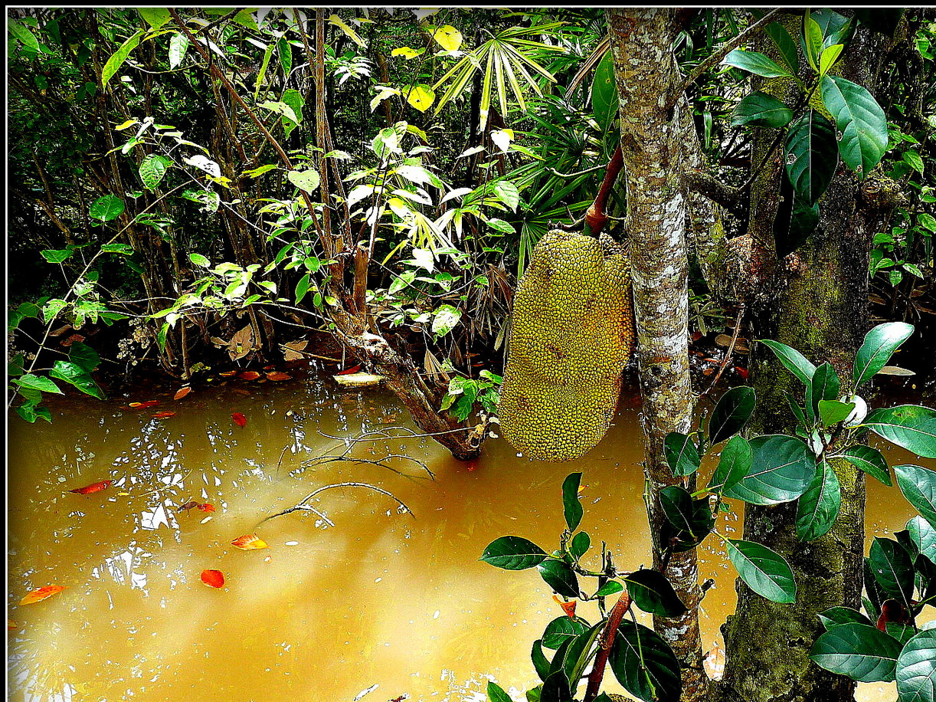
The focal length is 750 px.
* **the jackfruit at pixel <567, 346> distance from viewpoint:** 125.8 centimeters
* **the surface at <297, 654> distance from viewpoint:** 186.4 centimeters
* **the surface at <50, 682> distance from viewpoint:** 175.2 centimeters
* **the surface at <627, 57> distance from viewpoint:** 90.6 centimeters
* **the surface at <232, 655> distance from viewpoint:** 184.8 centimeters
